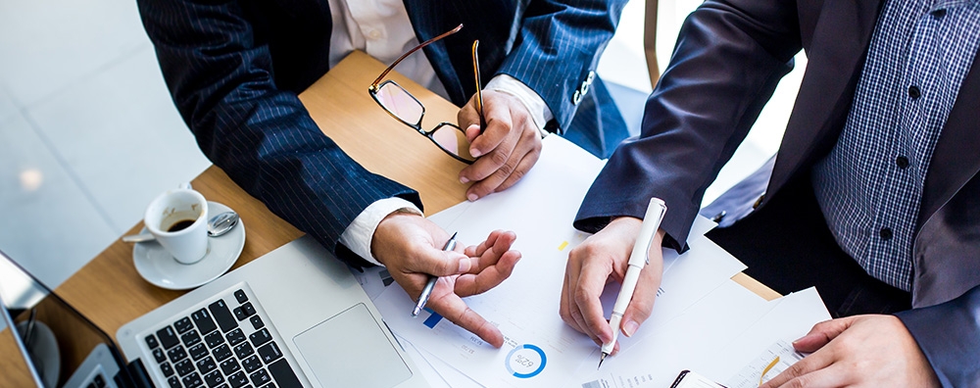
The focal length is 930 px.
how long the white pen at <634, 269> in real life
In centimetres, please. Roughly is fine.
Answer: 15
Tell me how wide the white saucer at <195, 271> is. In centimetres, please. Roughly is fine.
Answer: 10
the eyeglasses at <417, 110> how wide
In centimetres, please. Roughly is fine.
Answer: 13
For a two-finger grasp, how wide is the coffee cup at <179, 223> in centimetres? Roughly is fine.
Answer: 7
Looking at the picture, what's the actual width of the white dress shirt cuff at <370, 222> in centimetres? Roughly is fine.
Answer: 7
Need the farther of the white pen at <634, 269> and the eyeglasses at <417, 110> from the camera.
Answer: eyeglasses
